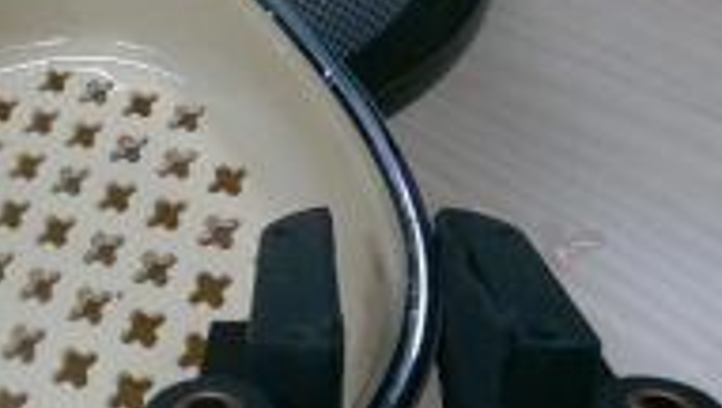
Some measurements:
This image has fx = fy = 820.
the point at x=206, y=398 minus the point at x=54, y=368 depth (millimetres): -90
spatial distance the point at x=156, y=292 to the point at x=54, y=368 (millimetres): 25
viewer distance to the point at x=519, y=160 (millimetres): 267
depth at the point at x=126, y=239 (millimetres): 174
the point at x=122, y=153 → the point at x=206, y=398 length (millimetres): 124
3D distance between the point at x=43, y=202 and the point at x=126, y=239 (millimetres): 24
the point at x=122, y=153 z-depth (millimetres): 185
